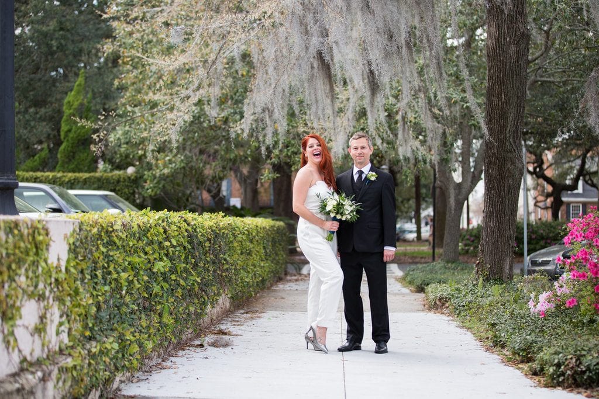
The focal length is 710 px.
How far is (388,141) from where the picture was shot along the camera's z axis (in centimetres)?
1706

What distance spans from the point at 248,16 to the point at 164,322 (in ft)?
19.9

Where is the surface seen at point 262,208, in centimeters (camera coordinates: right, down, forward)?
(-223, 56, 4253)

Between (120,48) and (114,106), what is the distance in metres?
6.58

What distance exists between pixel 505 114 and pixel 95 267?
6694 millimetres

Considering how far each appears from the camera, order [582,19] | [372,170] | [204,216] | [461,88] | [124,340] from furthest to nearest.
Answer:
[461,88] > [582,19] > [204,216] > [372,170] > [124,340]

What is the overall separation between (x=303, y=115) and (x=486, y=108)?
4564 millimetres

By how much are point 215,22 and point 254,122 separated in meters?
1.73

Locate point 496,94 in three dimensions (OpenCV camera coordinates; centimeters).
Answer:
(271, -144, 970)

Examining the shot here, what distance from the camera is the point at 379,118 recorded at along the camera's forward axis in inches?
496

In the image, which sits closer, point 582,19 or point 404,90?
point 404,90

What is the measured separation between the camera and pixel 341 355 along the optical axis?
6723 millimetres

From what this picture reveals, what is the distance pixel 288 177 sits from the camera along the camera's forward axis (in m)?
26.2

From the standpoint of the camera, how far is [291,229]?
2636cm

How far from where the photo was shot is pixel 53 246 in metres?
4.02

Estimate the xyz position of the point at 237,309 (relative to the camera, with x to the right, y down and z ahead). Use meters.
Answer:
(-0.89, 1.59, 10.23)

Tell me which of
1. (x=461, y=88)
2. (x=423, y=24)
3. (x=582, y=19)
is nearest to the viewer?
(x=423, y=24)

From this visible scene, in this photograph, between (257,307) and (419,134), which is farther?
(419,134)

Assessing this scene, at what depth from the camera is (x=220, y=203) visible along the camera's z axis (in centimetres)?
3425

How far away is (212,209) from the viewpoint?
96.3ft

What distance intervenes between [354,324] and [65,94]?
2590 cm

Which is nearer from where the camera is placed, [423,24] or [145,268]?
[145,268]

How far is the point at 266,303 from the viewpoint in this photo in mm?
11328
